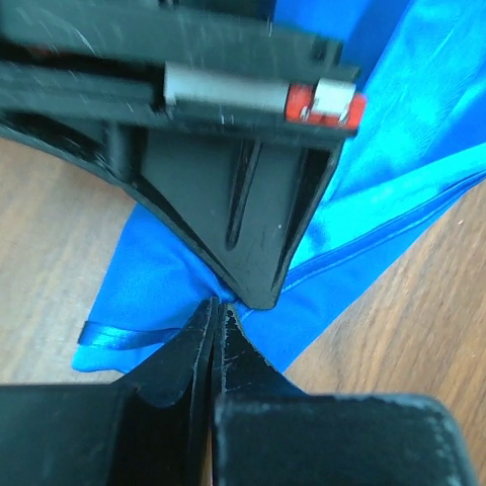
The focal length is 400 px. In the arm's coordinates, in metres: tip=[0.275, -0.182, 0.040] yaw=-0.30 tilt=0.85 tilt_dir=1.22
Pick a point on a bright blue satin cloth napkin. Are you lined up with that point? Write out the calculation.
Bright blue satin cloth napkin: at (460, 83)
Going straight down, the gripper lands at: (217, 301)
Gap right in the picture ≈ 0.107 m
Gap up in the picture ≈ 0.097 m
Picture right, in the arm's axes = (cos(yaw), sin(yaw)) = (cos(-0.30), sin(-0.30)) = (0.955, -0.296)
Picture up, in the arm's axes = (-sin(yaw), cos(yaw)) = (0.296, 0.955)
Move = gap right × picture right + gap up × picture up = 0.107 × (0.955, -0.296) + 0.097 × (0.296, 0.955) = (0.131, 0.061) m
Target = tip + move = (0.275, -0.182) + (0.131, 0.061) = (0.406, -0.121) m
Distance to move = √(0.131² + 0.061²) = 0.145 m
Lined up (within 0.02 m)? 0.145 ≥ 0.02, so no
